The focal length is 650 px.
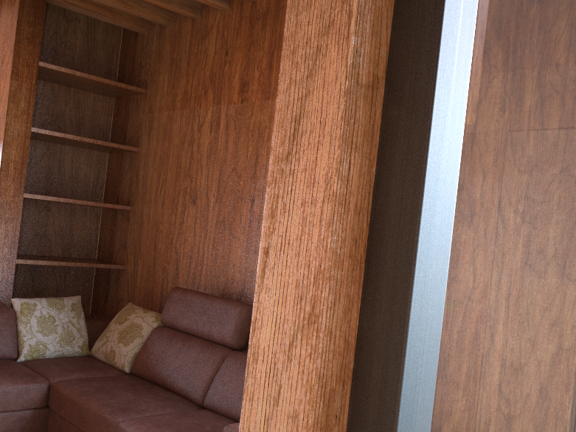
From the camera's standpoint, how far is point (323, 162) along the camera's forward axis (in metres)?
0.63

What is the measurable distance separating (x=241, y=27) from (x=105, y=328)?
70.9 inches

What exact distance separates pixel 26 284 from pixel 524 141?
161 inches

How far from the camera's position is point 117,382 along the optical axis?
302 centimetres

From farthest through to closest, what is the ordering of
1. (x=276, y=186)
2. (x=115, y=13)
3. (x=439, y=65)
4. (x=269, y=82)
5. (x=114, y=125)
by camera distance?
(x=114, y=125) → (x=115, y=13) → (x=269, y=82) → (x=276, y=186) → (x=439, y=65)

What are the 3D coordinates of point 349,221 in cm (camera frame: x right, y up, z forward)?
(6, -1, 63)

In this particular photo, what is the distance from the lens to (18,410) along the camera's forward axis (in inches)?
115

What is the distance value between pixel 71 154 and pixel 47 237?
0.57 meters

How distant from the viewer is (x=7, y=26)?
376 cm

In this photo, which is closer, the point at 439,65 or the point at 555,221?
the point at 555,221

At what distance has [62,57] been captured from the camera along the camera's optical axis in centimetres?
426

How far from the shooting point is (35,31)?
3.72 m

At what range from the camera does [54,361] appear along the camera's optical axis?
332 centimetres

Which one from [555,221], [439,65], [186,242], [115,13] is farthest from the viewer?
[115,13]

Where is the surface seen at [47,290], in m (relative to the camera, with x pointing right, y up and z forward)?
(-1.57, -0.49, 4.27)

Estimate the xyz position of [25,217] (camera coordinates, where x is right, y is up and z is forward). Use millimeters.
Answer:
(-1665, -7, 4147)

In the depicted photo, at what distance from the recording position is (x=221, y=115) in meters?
3.59

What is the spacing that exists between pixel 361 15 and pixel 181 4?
3347 mm

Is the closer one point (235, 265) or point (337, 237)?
point (337, 237)

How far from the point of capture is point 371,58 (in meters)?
0.64

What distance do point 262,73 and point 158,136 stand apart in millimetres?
980

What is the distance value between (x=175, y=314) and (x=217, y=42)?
1529 mm

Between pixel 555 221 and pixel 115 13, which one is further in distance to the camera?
pixel 115 13
